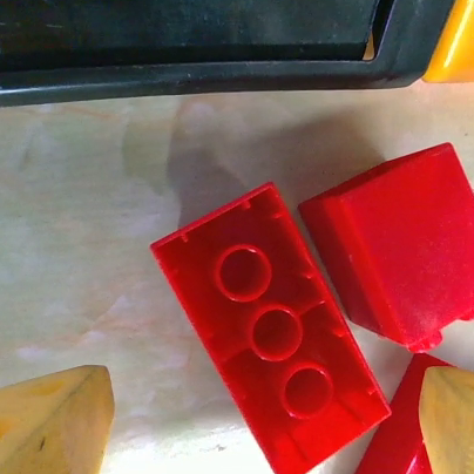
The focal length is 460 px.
Input: Teleop check — nudging the hand 0.03m forward, would it still be short of the upside-down red brick @ (x=272, y=330)?
Output: no
